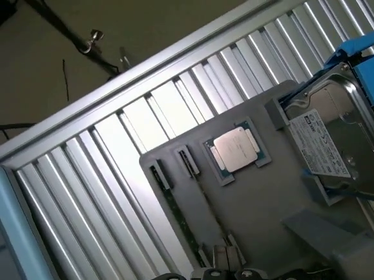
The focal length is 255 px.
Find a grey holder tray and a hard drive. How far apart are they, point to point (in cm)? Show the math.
Grey holder tray: pixel (258, 206), depth: about 29.6 cm
Hard drive: pixel (335, 152), depth: about 20.3 cm
Offset in the image plane: about 7.5 cm
Depth offset = 29.6 - 20.3 = 9.3 cm
Total distance = sqrt(offset in the image plane^2 + depth offset^2) = sqrt(7.5^2 + 9.3^2) = 11.9 cm
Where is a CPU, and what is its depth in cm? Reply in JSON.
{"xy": [235, 148], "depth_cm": 28.4}
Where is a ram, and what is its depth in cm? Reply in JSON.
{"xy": [182, 226], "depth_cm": 27.5}
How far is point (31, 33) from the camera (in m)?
1.226
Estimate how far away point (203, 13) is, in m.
1.169
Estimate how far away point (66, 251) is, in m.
0.302
